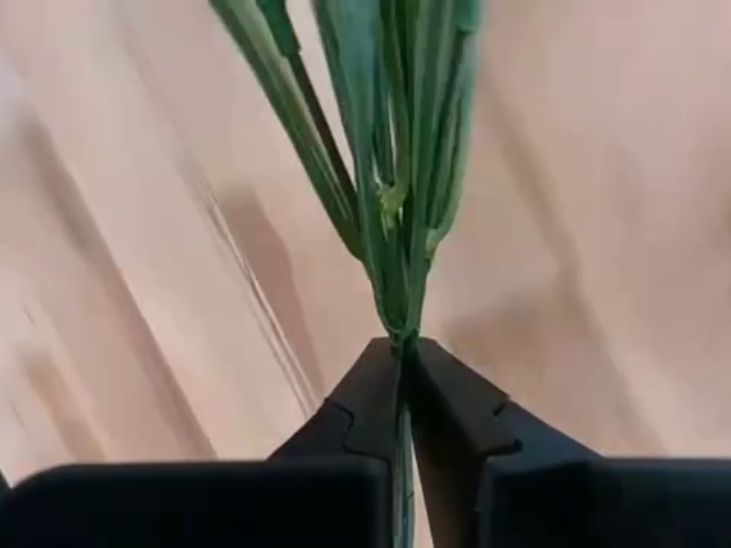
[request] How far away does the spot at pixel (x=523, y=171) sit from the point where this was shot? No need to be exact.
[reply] About 13 cm.
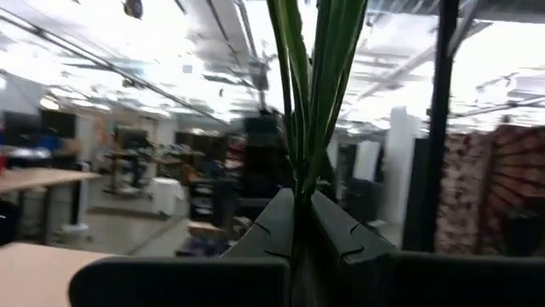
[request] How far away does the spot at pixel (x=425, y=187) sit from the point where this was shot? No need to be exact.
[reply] About 71 cm.
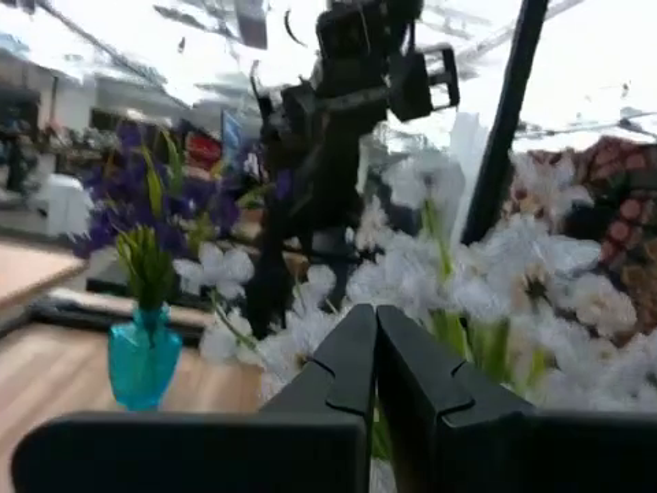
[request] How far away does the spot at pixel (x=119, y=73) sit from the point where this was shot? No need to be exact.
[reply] About 496 cm.
